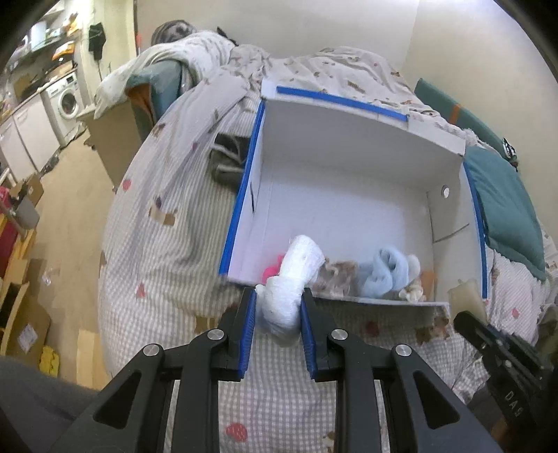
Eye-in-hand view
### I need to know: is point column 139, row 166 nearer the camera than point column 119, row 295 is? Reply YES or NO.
NO

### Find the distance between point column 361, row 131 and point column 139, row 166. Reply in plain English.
They're about 39.4 centimetres apart.

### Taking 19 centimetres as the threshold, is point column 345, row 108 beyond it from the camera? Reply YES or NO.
YES

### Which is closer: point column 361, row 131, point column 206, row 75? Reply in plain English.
Point column 361, row 131 is nearer the lens.

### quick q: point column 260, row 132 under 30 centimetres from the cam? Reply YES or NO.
YES

